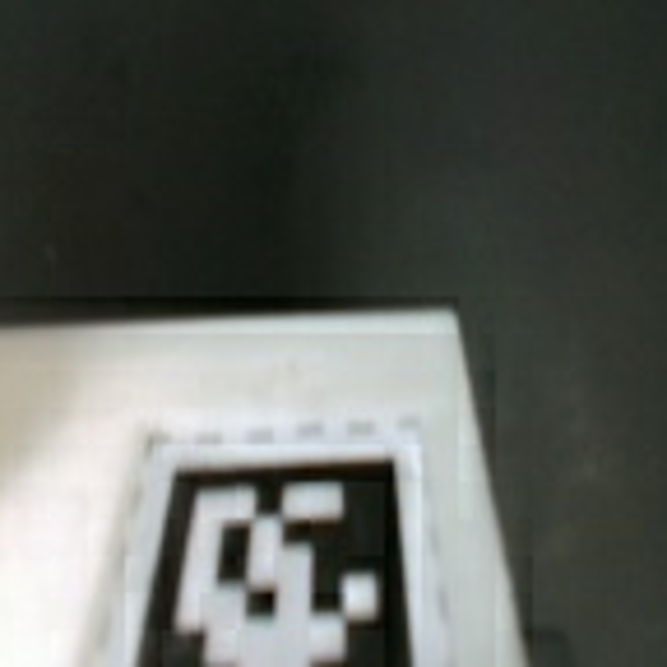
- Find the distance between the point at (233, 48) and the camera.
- 0.124 meters.
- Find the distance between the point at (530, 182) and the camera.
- 0.131 meters.
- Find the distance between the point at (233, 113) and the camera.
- 0.126 meters.
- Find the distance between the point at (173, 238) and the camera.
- 0.132 meters.
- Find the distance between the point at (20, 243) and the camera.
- 0.131 meters.
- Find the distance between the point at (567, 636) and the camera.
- 0.155 meters.
